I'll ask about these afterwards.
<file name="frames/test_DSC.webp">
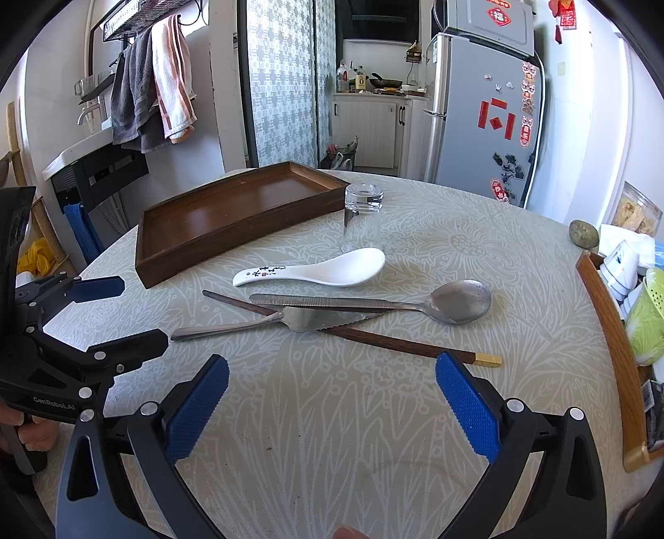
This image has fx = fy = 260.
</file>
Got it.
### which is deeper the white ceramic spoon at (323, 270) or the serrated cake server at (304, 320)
white ceramic spoon

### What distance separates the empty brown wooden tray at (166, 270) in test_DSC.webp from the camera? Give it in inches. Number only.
8.8

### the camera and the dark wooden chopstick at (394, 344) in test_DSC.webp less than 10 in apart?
yes

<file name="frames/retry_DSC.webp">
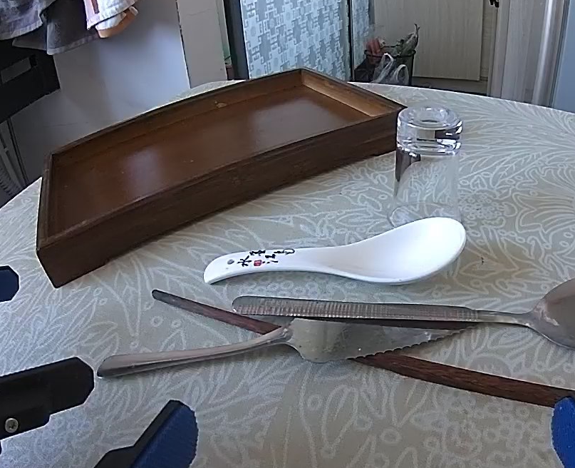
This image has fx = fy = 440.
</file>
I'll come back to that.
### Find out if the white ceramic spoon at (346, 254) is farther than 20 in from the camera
no

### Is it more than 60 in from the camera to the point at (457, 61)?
yes

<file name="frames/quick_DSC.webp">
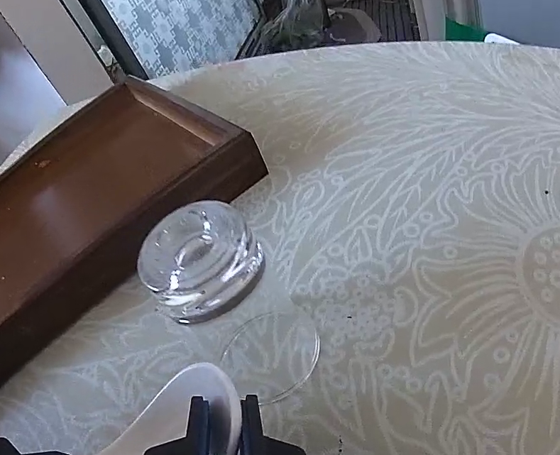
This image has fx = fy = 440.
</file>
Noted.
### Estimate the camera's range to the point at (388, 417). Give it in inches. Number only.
5.1

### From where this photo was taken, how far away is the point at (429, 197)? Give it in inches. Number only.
7.5

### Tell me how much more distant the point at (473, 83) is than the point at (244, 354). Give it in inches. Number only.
3.1

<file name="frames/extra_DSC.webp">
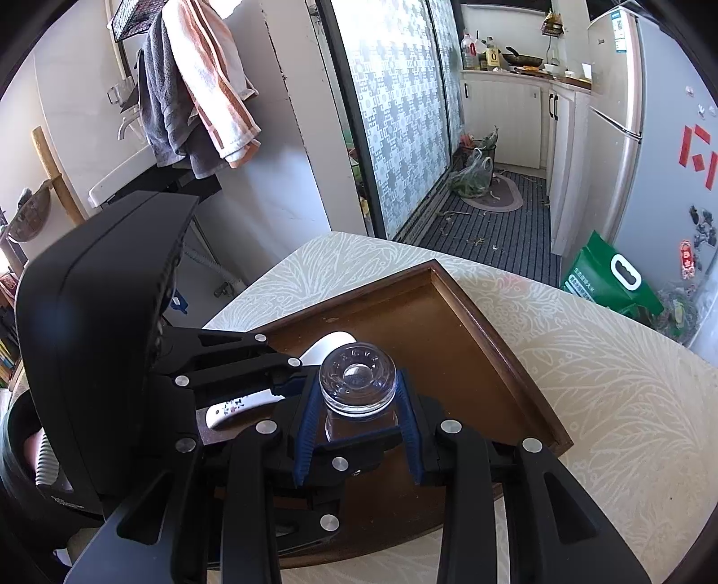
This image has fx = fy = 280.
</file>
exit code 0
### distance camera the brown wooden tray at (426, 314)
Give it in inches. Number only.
8.4

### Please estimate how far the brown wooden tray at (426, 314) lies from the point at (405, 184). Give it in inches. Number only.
36.8

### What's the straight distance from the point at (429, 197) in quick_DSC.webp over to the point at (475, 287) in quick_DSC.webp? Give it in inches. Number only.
2.0

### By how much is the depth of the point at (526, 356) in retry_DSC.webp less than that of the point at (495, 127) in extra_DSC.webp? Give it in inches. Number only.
48.2

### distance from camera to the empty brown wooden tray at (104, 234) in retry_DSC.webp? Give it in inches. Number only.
9.9

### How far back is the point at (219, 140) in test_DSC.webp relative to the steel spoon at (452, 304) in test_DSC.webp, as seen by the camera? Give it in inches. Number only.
18.7

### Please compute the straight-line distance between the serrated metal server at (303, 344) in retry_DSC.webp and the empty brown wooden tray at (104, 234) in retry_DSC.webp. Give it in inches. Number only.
5.8

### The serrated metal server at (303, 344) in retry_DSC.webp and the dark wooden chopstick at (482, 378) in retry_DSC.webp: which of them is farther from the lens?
serrated metal server

